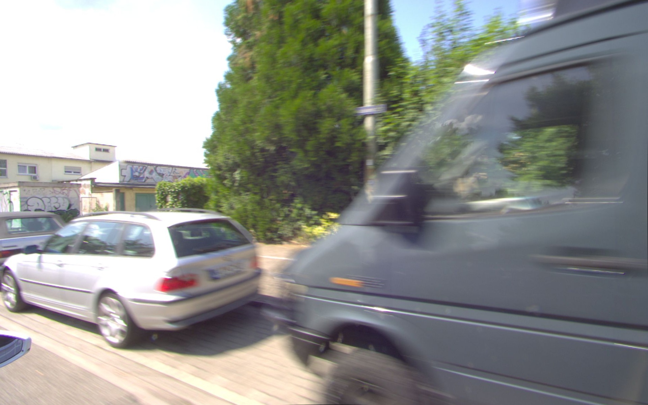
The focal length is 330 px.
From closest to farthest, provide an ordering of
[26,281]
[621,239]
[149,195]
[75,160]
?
[621,239]
[26,281]
[149,195]
[75,160]

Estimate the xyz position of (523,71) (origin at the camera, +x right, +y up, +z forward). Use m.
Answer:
(0.85, 0.56, 1.42)

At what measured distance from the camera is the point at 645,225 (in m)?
1.18

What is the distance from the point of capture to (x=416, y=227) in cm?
157

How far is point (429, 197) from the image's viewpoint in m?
1.55

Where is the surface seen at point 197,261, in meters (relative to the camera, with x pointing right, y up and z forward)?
(-1.35, -0.54, 3.52)

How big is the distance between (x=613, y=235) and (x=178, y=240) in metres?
4.23

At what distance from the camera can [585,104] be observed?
8.37 feet

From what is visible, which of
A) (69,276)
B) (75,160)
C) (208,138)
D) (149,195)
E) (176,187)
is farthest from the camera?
(75,160)

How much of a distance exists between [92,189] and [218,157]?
17.0 m

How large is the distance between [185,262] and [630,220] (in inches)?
136

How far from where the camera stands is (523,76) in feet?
4.60

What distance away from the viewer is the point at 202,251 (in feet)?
11.9

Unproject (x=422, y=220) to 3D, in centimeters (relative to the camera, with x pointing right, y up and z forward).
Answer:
(46, -5, 155)

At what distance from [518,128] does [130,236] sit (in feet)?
13.8

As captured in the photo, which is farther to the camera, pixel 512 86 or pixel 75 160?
pixel 75 160

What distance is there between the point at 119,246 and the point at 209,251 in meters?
1.04

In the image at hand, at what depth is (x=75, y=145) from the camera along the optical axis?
49751 mm

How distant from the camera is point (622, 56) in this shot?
125 centimetres

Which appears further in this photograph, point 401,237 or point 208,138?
point 208,138

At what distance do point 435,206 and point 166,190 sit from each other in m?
18.7

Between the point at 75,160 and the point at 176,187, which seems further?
the point at 75,160

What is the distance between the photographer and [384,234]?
174cm
